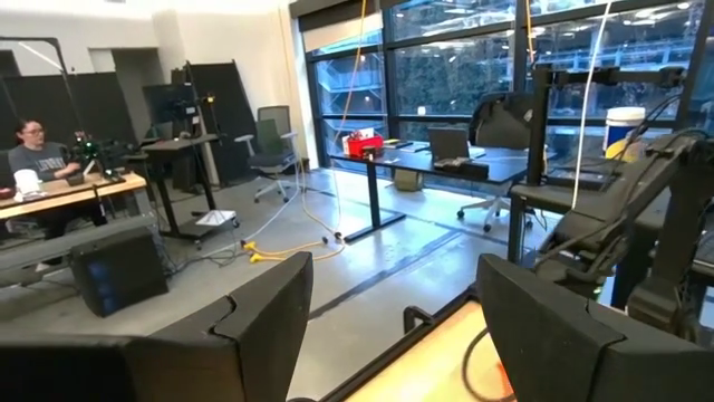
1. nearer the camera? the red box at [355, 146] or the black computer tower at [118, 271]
the black computer tower
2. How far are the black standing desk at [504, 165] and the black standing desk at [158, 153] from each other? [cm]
269.1 cm
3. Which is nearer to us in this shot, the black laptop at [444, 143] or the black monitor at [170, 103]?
the black laptop
